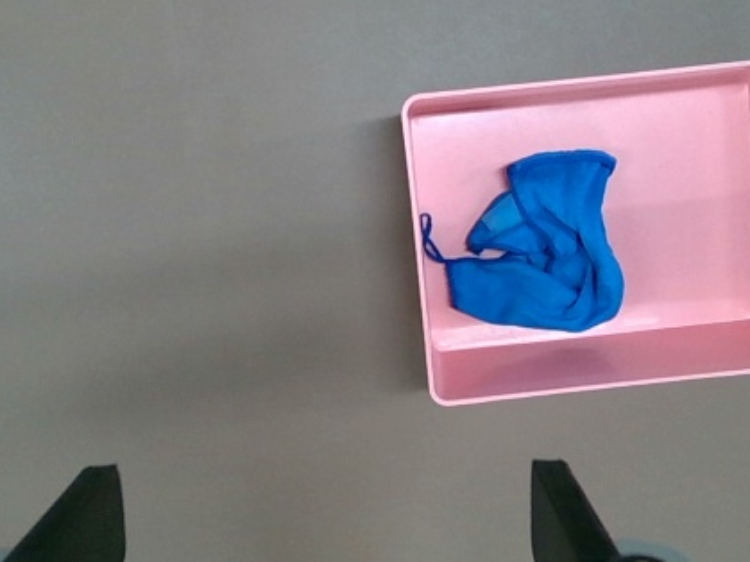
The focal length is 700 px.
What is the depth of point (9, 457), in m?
0.659
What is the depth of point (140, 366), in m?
0.645
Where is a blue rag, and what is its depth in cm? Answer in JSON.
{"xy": [557, 278], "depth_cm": 61.0}
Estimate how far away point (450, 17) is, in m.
0.601
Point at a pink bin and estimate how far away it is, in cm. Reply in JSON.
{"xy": [720, 188], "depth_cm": 61.9}
